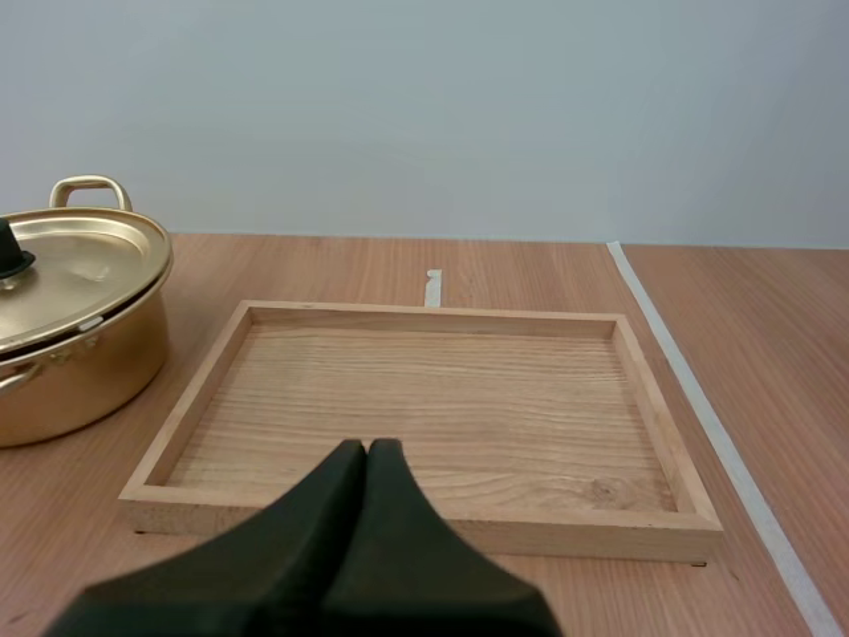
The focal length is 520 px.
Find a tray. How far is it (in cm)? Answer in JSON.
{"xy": [532, 421], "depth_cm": 28.2}
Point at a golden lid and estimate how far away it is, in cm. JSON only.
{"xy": [98, 255], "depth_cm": 30.3}
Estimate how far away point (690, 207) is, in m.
0.450
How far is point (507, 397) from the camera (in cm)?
29.8
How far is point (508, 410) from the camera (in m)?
0.289
